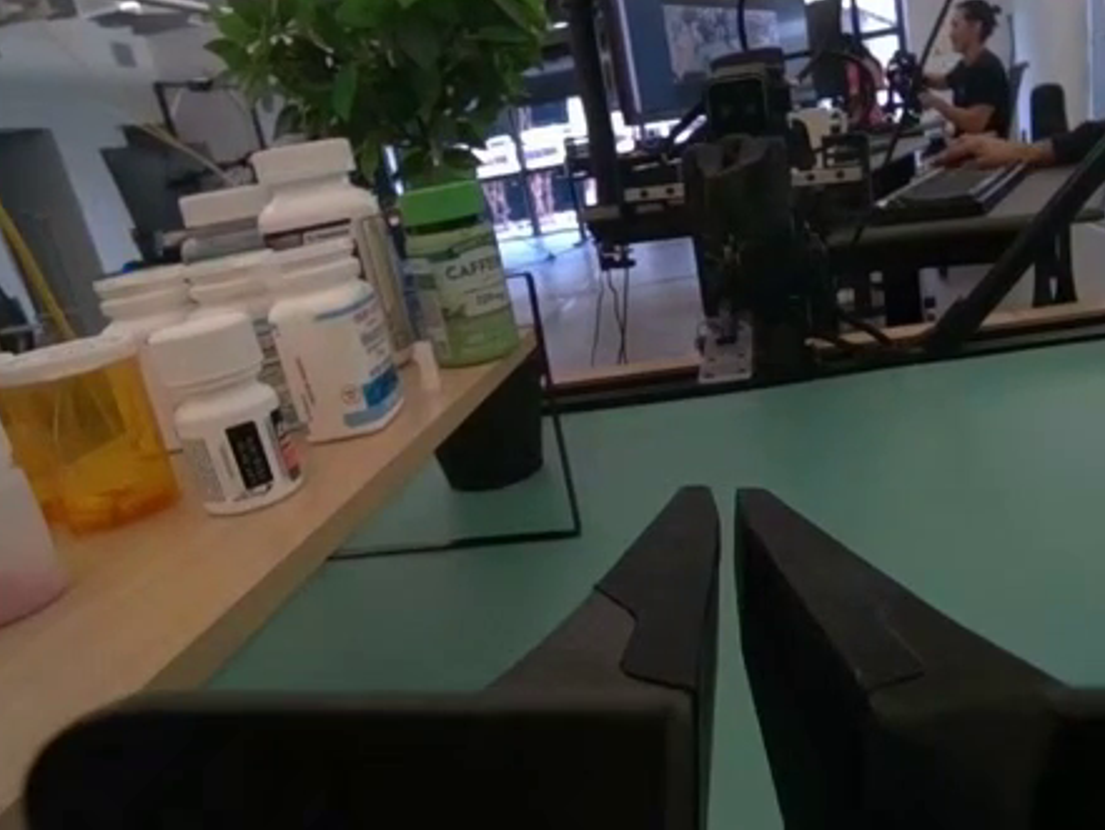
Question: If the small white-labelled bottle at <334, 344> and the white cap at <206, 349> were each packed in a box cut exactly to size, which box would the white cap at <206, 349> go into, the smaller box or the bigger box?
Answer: the smaller box

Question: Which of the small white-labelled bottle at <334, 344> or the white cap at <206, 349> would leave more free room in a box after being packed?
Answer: the white cap

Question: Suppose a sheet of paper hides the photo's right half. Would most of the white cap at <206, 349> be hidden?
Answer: no

